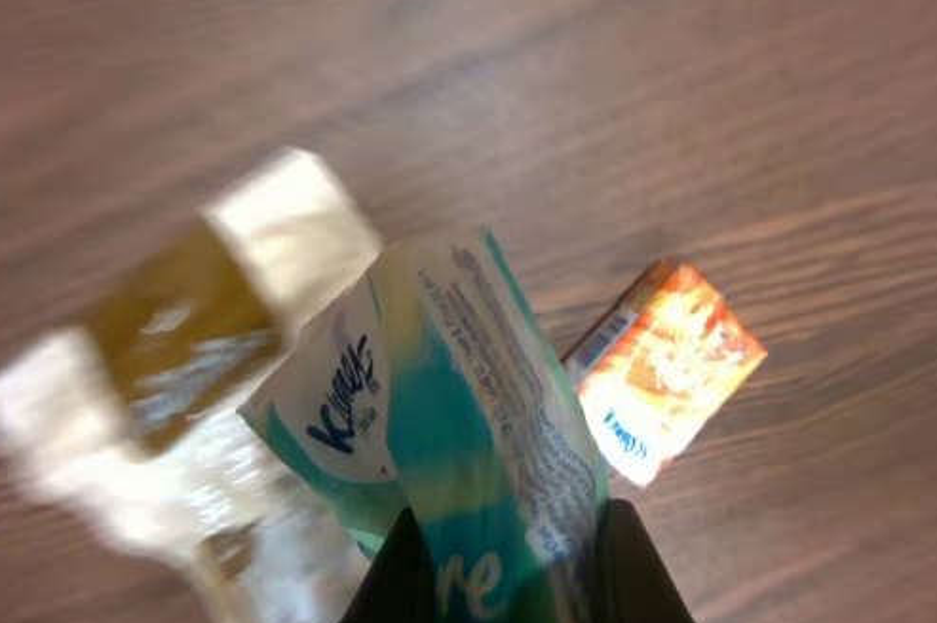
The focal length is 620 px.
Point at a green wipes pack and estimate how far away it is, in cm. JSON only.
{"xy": [415, 409], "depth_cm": 8.3}
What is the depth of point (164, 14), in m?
0.224
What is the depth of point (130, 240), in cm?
23.5
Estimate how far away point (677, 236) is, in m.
0.263
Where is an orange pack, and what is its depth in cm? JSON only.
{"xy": [669, 352], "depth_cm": 24.2}
